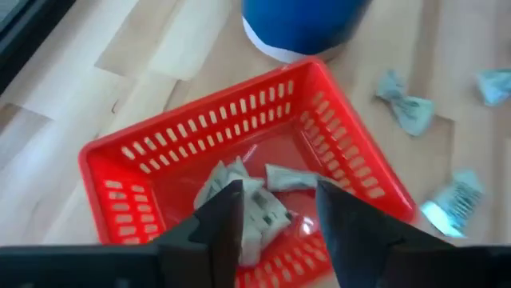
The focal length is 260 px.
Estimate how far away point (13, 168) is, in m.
0.19
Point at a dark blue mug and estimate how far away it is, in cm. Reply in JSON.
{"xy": [303, 25], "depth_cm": 18.0}
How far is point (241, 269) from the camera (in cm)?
16.9
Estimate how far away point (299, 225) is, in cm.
18.1
